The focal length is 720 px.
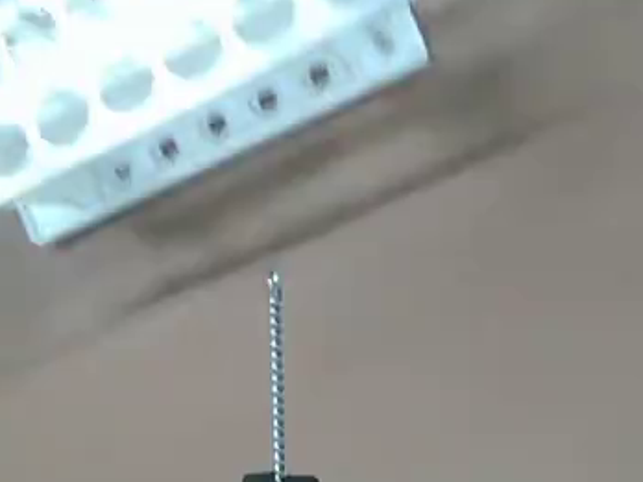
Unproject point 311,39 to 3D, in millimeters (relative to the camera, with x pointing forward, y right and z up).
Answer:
(243, -3, 68)

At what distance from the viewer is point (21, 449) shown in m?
0.377

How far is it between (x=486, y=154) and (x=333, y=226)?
7.7 centimetres

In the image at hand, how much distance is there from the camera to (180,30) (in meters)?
0.253

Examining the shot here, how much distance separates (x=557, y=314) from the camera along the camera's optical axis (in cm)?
31.9

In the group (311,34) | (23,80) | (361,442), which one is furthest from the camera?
(361,442)

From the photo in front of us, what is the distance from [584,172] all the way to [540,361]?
0.284 feet

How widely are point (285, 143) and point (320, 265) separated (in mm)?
60

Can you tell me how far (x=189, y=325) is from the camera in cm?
35.5

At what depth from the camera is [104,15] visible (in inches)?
10.11

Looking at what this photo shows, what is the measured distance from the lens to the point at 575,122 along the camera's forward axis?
0.315 metres

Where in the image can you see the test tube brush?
[276, 368]

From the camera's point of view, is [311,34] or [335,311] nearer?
[311,34]

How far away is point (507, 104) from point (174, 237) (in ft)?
0.558

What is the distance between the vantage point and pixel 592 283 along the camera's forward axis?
1.037 ft

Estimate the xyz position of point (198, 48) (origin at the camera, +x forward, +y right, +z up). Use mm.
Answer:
(252, -43, 67)

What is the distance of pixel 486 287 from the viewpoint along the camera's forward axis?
0.325m

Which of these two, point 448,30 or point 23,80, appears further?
point 448,30

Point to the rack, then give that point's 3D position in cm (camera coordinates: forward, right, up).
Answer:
[130,72], at (25.8, -6.9, 6.0)
